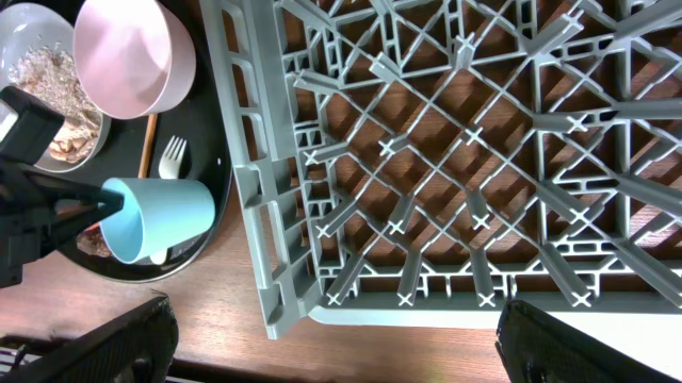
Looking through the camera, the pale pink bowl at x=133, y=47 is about 36 centimeters away.
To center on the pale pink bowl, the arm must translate left.
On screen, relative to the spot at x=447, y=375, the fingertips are higher.
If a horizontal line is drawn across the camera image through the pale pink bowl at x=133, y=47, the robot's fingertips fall below it.
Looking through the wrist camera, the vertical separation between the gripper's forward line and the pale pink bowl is 6 centimeters up.
